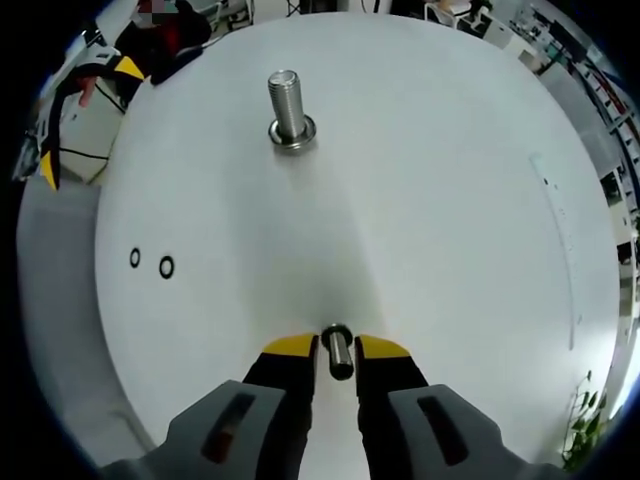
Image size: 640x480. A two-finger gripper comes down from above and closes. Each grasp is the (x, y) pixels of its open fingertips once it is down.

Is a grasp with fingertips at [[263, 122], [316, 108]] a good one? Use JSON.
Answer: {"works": true}

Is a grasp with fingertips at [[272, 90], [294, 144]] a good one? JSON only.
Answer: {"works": true}

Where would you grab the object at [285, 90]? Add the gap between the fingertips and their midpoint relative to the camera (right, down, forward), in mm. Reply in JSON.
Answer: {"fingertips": [[259, 117], [318, 105]], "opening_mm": 41, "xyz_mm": [-26, -91, 121]}

